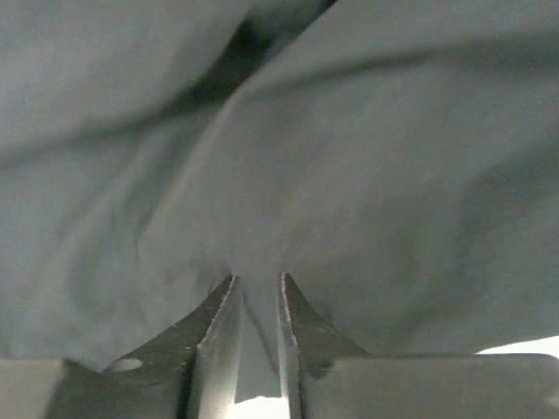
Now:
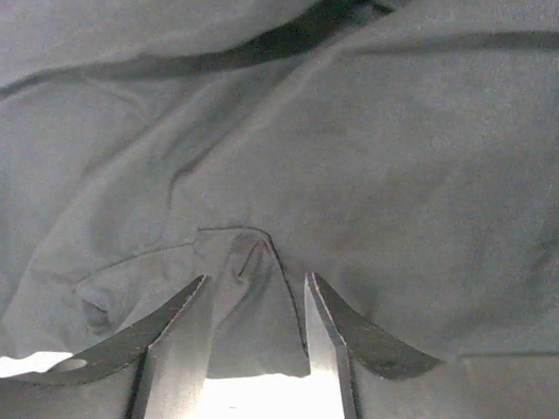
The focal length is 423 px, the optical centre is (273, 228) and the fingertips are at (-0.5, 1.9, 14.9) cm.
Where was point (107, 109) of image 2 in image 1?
[69, 177]
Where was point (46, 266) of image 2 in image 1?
[36, 332]
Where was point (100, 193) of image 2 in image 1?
[74, 252]
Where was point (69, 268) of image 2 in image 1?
[57, 330]
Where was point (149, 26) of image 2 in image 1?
[87, 94]
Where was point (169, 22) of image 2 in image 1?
[104, 88]
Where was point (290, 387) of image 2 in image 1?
[270, 408]
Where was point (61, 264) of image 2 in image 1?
[49, 327]
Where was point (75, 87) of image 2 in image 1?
[39, 163]
